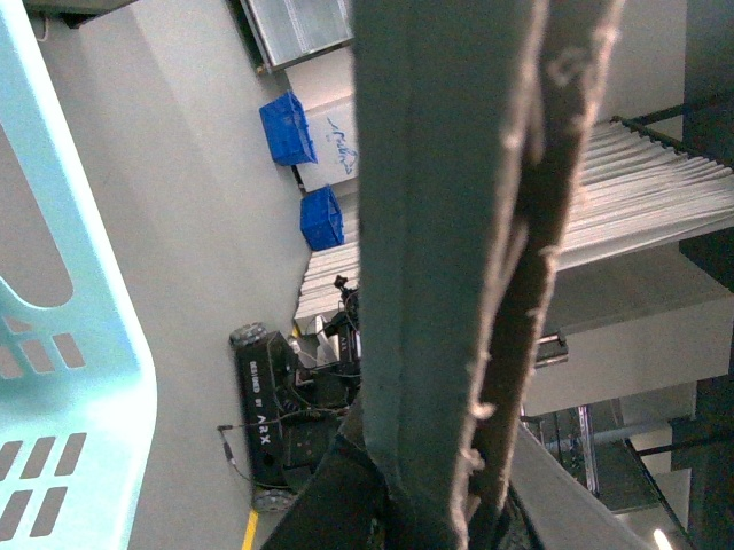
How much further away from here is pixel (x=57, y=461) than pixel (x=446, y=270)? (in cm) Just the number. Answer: 18.1
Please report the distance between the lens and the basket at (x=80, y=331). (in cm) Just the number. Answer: 23.9
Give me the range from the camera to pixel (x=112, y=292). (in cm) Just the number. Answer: 22.8
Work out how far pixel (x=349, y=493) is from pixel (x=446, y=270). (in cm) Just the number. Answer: 3.7
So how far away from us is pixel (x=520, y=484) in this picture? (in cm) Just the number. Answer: 6.6
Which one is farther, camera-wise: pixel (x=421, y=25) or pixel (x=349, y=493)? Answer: pixel (x=349, y=493)
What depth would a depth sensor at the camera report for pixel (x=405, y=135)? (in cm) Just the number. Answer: 4.6
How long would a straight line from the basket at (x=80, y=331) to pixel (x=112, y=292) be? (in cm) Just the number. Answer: 3.3
